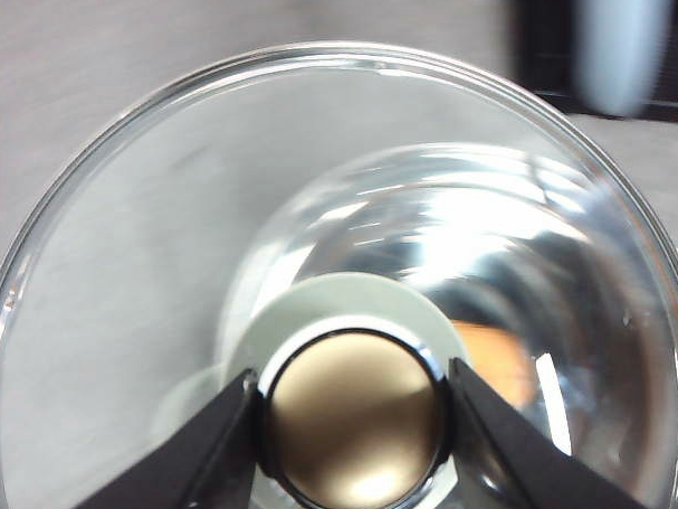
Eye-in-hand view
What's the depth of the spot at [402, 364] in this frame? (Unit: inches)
About 4.1 inches

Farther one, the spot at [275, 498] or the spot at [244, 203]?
The spot at [244, 203]

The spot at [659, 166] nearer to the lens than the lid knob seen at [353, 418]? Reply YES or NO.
NO

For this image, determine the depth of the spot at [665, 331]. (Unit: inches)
About 7.3 inches

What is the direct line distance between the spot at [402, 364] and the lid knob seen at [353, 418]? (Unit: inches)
About 0.6 inches

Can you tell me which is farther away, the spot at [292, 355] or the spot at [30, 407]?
The spot at [30, 407]

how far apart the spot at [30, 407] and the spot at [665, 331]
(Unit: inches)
About 16.1 inches

